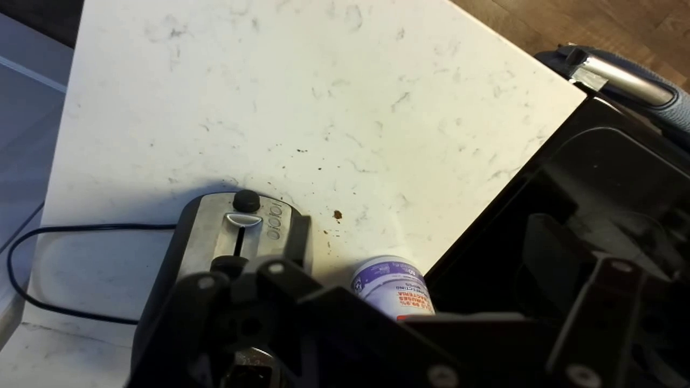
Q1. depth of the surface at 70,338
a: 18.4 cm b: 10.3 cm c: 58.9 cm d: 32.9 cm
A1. c

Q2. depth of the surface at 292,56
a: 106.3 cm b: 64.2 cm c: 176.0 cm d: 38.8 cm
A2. d

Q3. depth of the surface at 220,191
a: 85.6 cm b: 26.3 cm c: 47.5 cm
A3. c

